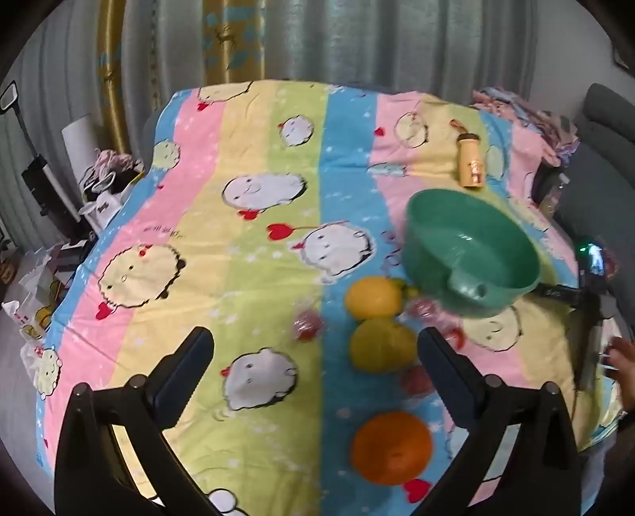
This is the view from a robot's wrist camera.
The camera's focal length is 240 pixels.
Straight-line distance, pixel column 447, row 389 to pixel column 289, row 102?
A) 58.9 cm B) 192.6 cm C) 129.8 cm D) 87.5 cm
A)
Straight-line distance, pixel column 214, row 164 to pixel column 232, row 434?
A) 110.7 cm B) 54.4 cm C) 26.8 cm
B)
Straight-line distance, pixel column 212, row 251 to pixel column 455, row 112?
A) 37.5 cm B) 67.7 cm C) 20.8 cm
B)
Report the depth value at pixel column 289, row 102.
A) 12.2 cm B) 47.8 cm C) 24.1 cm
B)
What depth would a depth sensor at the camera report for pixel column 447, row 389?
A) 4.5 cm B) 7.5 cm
B)
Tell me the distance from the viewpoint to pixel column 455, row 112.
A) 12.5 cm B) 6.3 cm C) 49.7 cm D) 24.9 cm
C)
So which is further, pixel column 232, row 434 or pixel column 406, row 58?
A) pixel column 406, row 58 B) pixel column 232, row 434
A)
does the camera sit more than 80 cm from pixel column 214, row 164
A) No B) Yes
A)
